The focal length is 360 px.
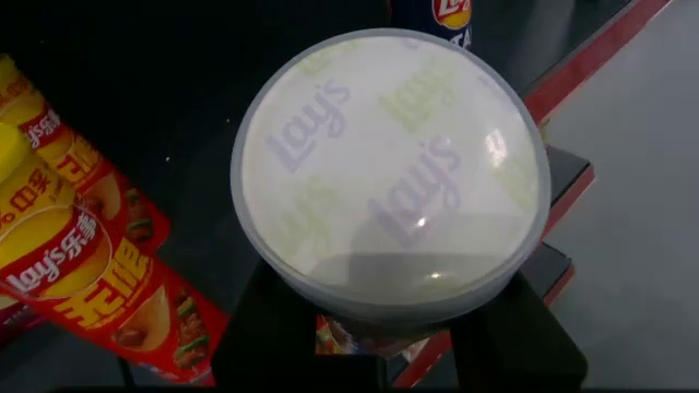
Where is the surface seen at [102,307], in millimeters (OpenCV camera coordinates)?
(-134, 56, 190)

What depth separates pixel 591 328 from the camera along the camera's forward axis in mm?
1096

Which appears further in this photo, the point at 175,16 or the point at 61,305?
the point at 175,16

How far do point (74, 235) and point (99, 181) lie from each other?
181mm

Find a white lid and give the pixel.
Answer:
(388,163)

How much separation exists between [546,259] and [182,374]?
1.190 meters

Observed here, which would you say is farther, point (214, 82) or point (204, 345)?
point (214, 82)

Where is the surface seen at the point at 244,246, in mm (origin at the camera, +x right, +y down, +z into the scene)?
(-108, 44, 360)

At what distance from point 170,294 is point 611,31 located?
0.580 metres

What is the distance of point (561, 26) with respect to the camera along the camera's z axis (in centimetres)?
47.8

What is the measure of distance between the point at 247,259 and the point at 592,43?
485 millimetres

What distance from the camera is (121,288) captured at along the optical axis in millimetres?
195

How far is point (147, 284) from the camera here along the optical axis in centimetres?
21.1

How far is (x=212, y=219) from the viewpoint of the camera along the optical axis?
0.398 m

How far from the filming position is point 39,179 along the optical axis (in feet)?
0.524

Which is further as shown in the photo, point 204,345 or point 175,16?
point 175,16

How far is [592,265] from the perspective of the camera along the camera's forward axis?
1135 millimetres

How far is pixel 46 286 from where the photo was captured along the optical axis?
16.8cm
